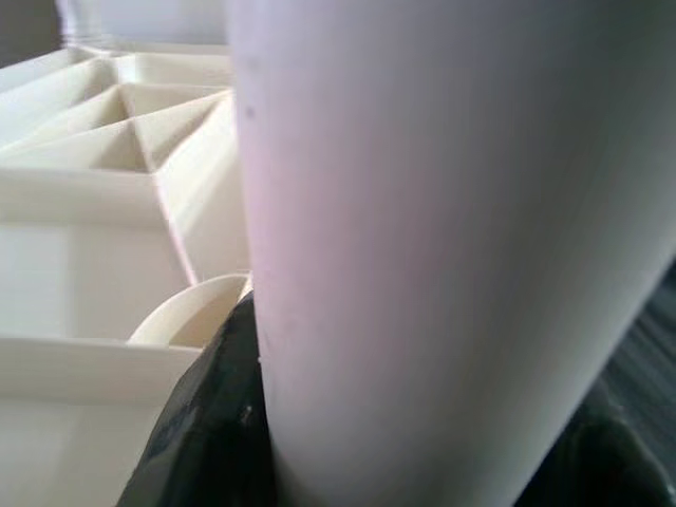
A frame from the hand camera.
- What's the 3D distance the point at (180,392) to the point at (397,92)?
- Approx. 51 mm.
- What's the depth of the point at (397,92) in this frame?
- Approx. 39 mm.
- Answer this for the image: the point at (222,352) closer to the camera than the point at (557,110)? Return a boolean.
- False
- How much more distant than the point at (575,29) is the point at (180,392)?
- Approx. 29 mm.
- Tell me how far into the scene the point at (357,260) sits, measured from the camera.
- Approx. 47 mm.
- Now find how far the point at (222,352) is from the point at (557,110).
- Approx. 53 mm.
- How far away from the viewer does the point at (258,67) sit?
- Approx. 45 mm.
